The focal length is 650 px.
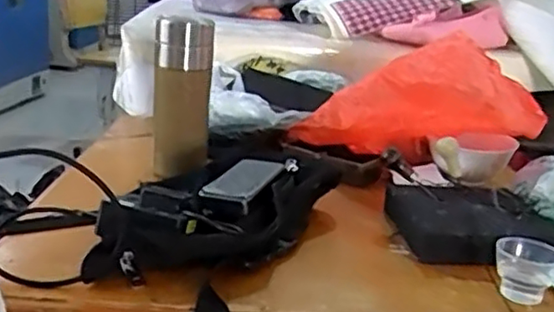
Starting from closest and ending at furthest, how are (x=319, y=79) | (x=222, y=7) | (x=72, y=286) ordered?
(x=72, y=286) → (x=319, y=79) → (x=222, y=7)

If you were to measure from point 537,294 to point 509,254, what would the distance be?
0.044 meters

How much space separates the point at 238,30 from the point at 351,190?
464mm

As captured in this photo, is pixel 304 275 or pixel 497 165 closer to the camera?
pixel 304 275

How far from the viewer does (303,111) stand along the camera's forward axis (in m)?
0.917

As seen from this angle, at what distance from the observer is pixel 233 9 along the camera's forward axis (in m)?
1.362

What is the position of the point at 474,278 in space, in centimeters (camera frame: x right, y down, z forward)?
(18.3, 11.3, 59.6)

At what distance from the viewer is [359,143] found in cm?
86.9

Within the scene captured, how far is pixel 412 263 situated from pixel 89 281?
11.59 inches

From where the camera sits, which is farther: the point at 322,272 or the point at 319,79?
the point at 319,79

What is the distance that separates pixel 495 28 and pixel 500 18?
23mm

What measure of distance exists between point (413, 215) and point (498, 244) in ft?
0.297

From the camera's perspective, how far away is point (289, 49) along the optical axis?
3.626ft

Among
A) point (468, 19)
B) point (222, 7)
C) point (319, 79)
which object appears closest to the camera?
point (319, 79)

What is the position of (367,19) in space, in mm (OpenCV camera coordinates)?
(157, -236, 1122)

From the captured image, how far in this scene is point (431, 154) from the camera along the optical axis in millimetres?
882

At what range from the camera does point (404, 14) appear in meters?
1.094

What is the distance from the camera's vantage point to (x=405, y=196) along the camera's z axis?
716mm

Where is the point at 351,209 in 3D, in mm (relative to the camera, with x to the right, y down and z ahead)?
(86, 61, 747)

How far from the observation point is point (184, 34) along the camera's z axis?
0.760 meters

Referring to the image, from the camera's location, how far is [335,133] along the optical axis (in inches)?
34.68

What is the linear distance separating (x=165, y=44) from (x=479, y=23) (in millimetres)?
618

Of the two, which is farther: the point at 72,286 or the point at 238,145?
the point at 238,145
